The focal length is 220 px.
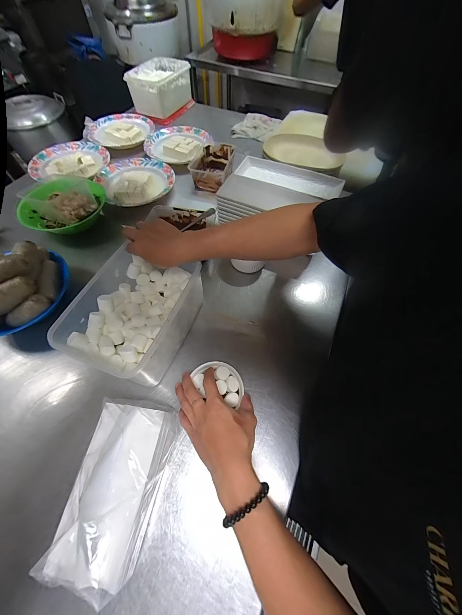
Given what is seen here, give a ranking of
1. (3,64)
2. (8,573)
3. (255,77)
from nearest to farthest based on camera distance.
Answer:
(8,573) < (255,77) < (3,64)

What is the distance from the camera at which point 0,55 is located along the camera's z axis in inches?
58.74

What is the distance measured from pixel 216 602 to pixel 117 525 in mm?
174

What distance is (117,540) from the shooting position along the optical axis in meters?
0.273

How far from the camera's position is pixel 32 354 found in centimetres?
47.2

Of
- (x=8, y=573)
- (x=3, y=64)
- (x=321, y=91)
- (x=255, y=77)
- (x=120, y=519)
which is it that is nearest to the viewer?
(x=120, y=519)

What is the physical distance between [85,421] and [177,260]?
33.6 cm

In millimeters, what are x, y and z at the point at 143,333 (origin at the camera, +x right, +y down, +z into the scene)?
(-169, 51, 433)

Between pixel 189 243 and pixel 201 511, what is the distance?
1.391 ft

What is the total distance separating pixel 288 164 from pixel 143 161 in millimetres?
503

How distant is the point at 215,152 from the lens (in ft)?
2.555

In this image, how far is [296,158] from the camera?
2.299ft

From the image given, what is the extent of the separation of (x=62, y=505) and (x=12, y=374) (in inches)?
10.67

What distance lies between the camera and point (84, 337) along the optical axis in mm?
402

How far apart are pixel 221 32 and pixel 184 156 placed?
4.364 ft

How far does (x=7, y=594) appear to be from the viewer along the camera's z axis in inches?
11.66

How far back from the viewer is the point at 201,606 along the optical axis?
0.975 ft

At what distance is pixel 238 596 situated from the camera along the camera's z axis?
30.2 cm

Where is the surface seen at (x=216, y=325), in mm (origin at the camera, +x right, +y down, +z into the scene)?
(-33, 40, 500)

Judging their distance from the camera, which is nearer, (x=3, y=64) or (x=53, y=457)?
(x=53, y=457)

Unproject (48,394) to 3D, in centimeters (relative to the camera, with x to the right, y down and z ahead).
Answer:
(-34.8, 16.6, 42.9)

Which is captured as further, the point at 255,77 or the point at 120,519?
the point at 255,77

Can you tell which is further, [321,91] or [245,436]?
[321,91]
